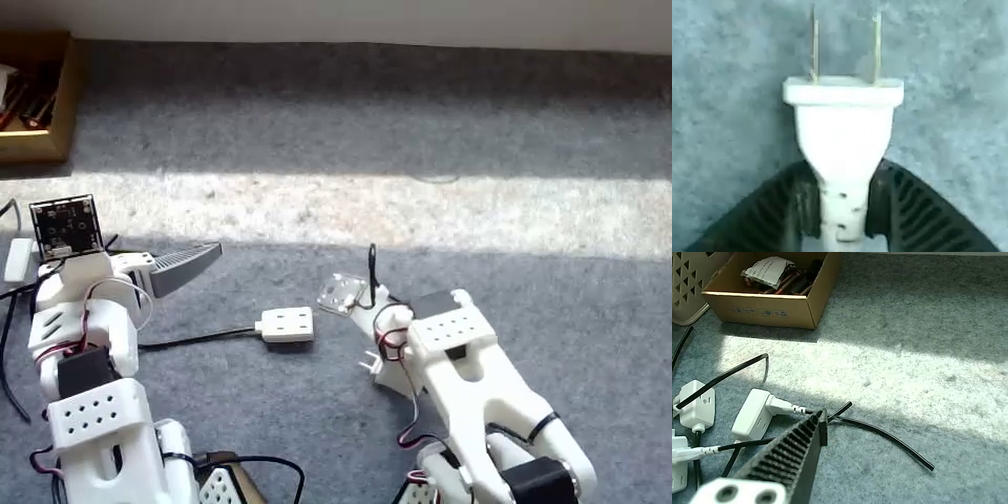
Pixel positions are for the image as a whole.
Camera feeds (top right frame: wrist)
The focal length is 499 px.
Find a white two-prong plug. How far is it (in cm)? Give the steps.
Location: (845, 129)
Edges: (800, 147), (892, 122)
Size in pixels = √((892 - 800)² + (147 - 122)²) = 95 px
Real size ≈ 2.0 cm
Distance = focal length × real size / size in pixels = 499 × 2.0 / 95 = 10.5 cm
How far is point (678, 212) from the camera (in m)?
0.133
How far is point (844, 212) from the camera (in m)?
0.111
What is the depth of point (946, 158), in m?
0.123
